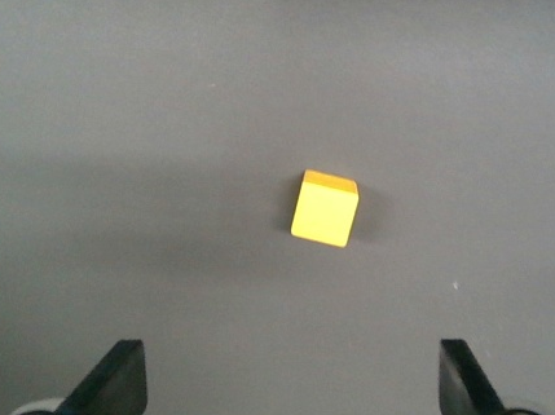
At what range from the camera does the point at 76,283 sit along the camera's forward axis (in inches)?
21.26

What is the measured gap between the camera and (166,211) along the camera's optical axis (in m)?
0.507

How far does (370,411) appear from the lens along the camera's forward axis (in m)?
0.555

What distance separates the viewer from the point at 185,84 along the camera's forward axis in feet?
1.537

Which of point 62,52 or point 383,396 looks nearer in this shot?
point 62,52

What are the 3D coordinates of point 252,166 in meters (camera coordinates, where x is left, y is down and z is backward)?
(0.023, -0.040, -0.485)

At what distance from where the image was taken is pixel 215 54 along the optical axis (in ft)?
1.502

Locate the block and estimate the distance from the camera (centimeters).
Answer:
(325, 208), 43.7 centimeters

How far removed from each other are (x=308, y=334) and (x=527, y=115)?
30.9 centimetres

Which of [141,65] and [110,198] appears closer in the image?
[141,65]

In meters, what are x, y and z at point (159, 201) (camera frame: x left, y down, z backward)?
(0.115, -0.007, -0.505)

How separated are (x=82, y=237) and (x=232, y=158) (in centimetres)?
17.7

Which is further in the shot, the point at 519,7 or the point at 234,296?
the point at 234,296

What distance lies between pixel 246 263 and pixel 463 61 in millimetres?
287

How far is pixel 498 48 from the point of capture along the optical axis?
43.2 centimetres

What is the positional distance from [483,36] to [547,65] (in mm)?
66

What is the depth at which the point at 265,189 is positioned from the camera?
1.611ft

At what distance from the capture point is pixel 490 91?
44.4cm
